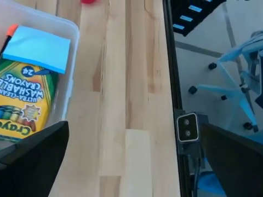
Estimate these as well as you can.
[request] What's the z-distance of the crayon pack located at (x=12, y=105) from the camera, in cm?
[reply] ~20.2 centimetres
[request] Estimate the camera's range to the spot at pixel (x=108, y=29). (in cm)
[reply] ~33.9 centimetres
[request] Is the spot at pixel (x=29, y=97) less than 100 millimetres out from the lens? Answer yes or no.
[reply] no
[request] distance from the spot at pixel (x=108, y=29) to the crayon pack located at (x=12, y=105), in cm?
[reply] ~22.0 centimetres
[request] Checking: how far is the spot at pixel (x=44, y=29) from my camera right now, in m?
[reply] ~0.278 metres
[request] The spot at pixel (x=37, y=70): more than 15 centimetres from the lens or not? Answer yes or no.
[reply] yes
